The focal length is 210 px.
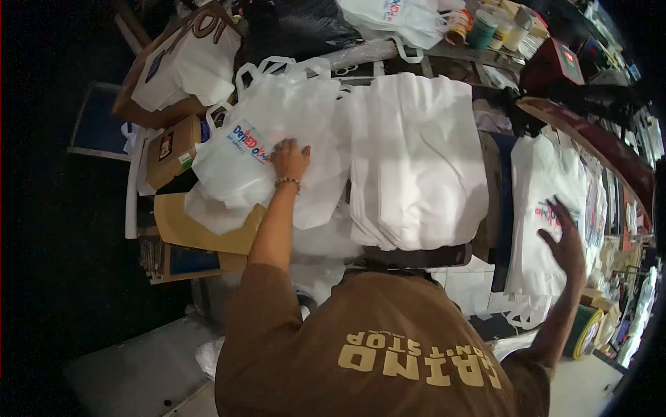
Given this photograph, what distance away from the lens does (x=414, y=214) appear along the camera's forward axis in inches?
18.47

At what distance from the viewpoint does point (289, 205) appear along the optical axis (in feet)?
1.562

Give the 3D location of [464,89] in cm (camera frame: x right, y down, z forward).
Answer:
(32.9, -32.9, 45.1)

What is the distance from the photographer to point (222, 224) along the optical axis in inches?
20.30

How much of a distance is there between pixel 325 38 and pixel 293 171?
0.459 metres

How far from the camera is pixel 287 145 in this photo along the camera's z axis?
0.559m

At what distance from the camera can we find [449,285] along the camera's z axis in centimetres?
123.7

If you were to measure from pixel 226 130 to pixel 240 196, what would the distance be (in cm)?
32.9

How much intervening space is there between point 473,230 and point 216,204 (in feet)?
2.220

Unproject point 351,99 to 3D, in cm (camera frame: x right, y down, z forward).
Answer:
(1.8, -30.7, 54.6)

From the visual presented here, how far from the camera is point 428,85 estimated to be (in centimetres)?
46.0

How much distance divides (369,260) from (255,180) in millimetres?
393

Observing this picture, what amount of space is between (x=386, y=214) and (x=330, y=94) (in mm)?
397

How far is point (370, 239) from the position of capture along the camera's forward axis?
534mm

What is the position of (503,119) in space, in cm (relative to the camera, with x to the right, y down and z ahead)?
(49.2, -27.7, 48.0)

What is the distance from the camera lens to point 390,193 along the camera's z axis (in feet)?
1.548

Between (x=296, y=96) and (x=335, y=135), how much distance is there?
0.618 ft

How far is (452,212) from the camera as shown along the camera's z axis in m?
0.463
